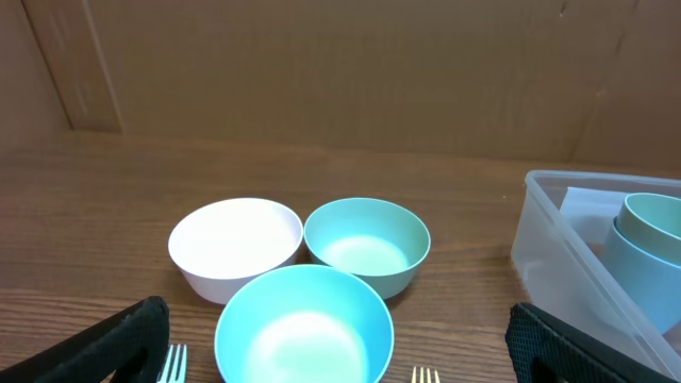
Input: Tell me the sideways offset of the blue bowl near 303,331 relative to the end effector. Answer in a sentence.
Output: For the fingers to line up with the blue bowl near 303,331, the hand should shift 3.0 centimetres left.
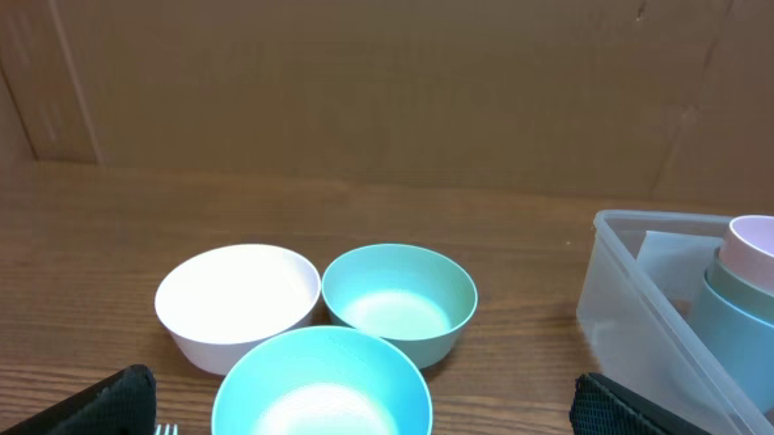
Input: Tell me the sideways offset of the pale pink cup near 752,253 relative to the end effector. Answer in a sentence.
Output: For the fingers to line up with the pale pink cup near 752,253, the hand should shift 22.4 centimetres right.
